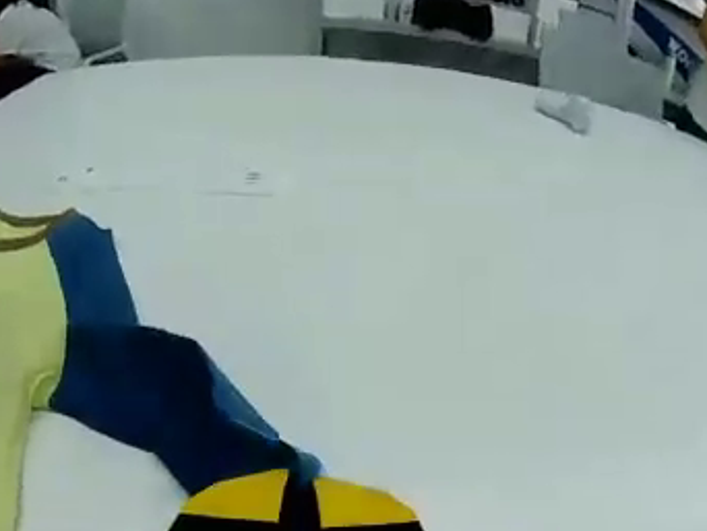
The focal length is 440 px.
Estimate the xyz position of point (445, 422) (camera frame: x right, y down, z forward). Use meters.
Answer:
(0.056, 0.091, 0.242)

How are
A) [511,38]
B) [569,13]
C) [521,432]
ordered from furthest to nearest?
[511,38]
[569,13]
[521,432]

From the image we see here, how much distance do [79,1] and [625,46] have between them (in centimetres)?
267.1

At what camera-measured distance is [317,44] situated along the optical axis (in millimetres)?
2297

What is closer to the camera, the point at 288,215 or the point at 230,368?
the point at 230,368

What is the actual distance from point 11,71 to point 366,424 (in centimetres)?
212.4

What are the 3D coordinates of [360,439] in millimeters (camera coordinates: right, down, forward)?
(6, 96, 229)

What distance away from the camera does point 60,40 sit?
1481mm

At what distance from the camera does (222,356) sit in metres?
0.262

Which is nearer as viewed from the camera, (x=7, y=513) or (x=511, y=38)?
(x=7, y=513)

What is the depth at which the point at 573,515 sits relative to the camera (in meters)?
0.196

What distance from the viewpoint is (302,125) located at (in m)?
0.565

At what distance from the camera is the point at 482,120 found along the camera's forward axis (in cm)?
65.1

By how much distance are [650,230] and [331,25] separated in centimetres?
170.2

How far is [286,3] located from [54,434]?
8.302 feet

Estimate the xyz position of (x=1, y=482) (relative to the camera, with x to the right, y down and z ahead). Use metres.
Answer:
(-0.188, 0.121, 0.158)

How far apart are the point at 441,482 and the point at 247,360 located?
0.139 meters

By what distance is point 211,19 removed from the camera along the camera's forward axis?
2.161 metres

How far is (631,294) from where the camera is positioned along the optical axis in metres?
0.354

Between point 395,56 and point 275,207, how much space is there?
2.104m

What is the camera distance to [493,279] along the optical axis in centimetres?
34.7

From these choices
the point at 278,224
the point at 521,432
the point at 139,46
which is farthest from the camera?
the point at 139,46
